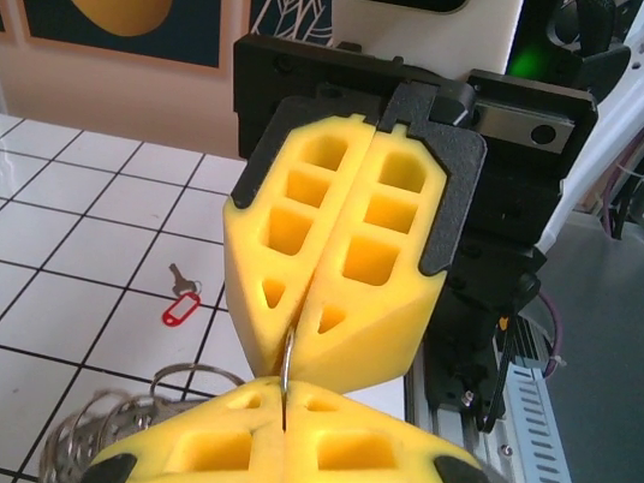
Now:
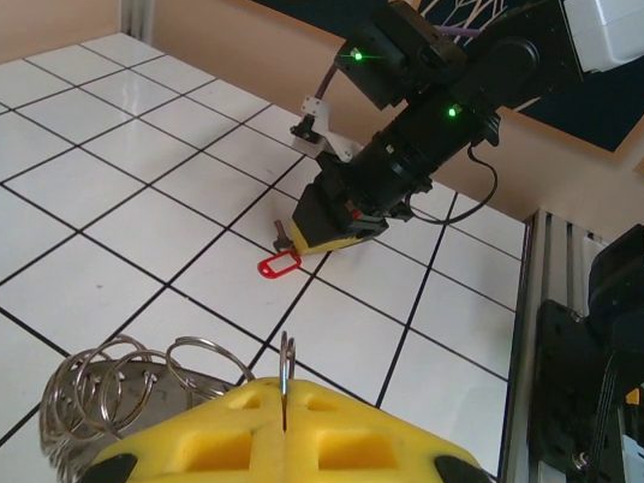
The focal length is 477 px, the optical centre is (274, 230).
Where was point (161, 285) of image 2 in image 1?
[76, 368]
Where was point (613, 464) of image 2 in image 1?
[494, 390]
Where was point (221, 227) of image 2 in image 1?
[120, 289]
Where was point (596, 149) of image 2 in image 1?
hidden
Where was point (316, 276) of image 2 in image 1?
[219, 308]
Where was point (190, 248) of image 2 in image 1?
[95, 321]
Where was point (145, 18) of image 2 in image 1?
out of view
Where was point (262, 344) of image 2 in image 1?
[182, 391]
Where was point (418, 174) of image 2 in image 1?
moved
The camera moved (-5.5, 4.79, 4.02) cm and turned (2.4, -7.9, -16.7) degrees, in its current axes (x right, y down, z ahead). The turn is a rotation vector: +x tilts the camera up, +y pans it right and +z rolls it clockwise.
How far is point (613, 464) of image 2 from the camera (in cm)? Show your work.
Match in image 1: (494, 390)
Lens distortion: small
Corrected for the turn = (494, 390) rotated by (-2.4, 7.9, 16.7) degrees = (518, 497)
Parallax in x = 518 - 613 = -95 px
Pixels from centre = 518 - 274 = 244 px
Depth = (focal length * move right - pixels from centre * move ahead) / parallax = (477 * (-5.5) - 244 * 4.02) / (-95) = (-2623.5 - 980.88) / (-95) = -3604.38 / (-95) = 37.9 cm
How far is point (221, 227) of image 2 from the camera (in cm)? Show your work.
Match in image 1: (120, 289)
Lens distortion: small
Corrected for the turn = (120, 289) rotated by (-2.4, 7.9, 16.7) degrees = (176, 271)
Parallax in x = 176 - 221 = -45 px
Pixels from centre = 176 - 274 = -98 px
Depth = (focal length * move right - pixels from centre * move ahead) / parallax = (477 * (-5.5) - (-98) * 4.02) / (-45) = (-2623.5 - (-393.96)) / (-45) = -2229.54 / (-45) = 49.5 cm
